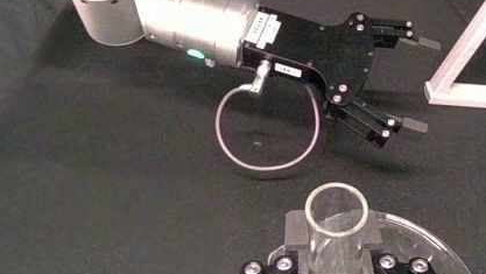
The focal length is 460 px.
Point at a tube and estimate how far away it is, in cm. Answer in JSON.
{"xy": [337, 211], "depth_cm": 15.0}
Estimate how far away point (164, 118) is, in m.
0.44
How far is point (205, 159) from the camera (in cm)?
40.3
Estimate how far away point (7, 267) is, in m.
0.31
